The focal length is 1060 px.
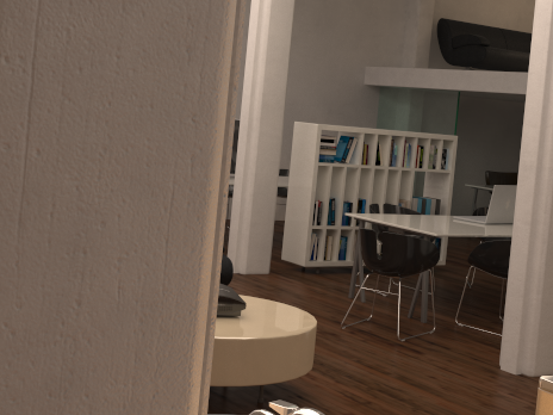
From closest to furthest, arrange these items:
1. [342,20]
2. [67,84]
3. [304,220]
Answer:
[67,84]
[304,220]
[342,20]

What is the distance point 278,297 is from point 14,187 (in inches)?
406

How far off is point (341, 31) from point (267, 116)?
7119mm

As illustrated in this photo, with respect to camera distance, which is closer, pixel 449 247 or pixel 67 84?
pixel 67 84

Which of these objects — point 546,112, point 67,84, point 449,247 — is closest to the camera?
point 67,84

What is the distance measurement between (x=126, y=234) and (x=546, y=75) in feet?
25.6

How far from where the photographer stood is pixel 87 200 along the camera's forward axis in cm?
148

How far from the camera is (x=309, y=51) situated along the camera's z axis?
755 inches

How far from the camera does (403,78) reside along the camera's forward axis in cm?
1897

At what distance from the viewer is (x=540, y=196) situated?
8939 millimetres

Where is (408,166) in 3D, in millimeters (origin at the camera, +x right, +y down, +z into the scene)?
(1767, -552, 14106)

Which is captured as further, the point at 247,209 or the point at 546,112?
the point at 247,209

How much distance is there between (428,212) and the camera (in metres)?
14.3

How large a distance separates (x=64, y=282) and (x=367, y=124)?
1885 cm

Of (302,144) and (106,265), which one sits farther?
(302,144)

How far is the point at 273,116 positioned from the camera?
42.4 ft

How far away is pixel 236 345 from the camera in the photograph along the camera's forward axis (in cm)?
698

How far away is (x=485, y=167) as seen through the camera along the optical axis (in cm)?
2196

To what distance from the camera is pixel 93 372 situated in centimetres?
152

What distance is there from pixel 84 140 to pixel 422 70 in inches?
687

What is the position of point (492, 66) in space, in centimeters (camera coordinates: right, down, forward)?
(411, -268, 1981)

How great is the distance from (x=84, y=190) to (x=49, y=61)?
18 centimetres

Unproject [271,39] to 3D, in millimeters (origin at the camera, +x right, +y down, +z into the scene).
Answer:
(-66, -2033, 12745)
